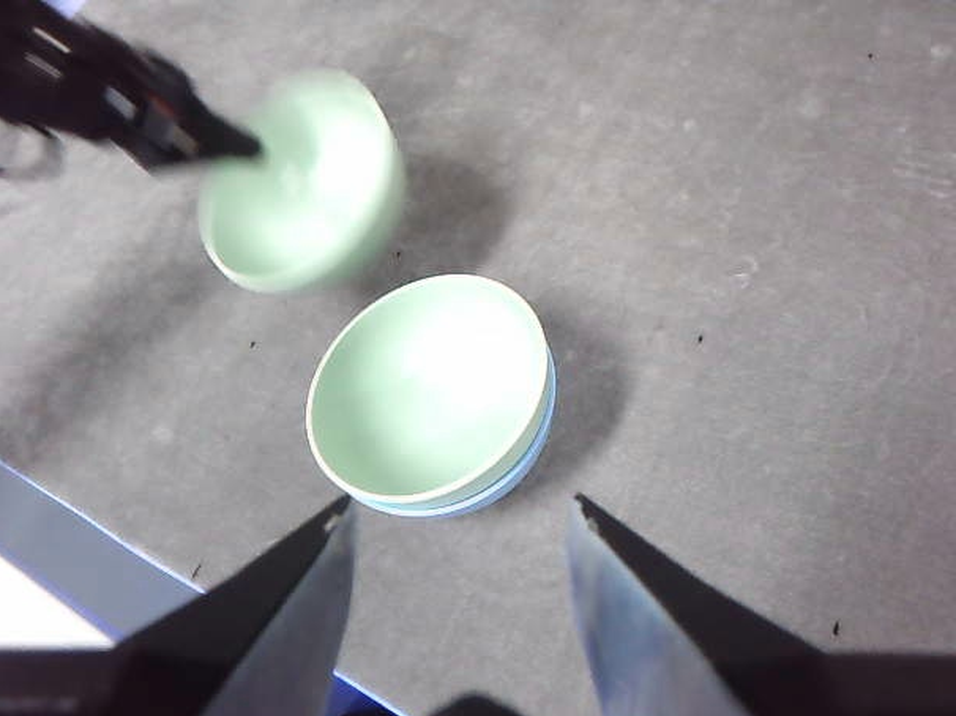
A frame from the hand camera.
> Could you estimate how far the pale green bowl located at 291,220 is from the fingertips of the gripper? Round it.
My estimate: 40 cm.
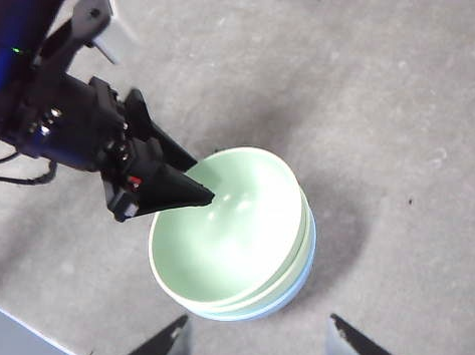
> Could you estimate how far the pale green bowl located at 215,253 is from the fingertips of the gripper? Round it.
My estimate: 28 cm.
